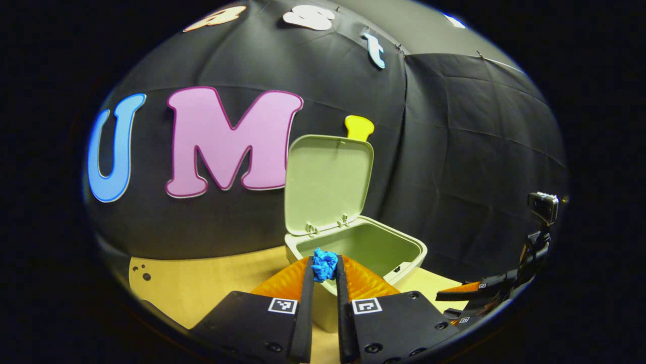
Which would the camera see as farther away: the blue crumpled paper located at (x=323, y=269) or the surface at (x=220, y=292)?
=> surface at (x=220, y=292)
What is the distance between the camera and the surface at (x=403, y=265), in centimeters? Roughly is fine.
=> 19
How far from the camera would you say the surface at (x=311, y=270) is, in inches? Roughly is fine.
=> 4
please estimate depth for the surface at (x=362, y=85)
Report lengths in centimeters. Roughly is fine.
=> 45
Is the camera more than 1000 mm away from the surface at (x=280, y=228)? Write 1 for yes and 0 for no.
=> 0
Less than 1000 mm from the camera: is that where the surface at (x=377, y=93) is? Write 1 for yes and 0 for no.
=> 1
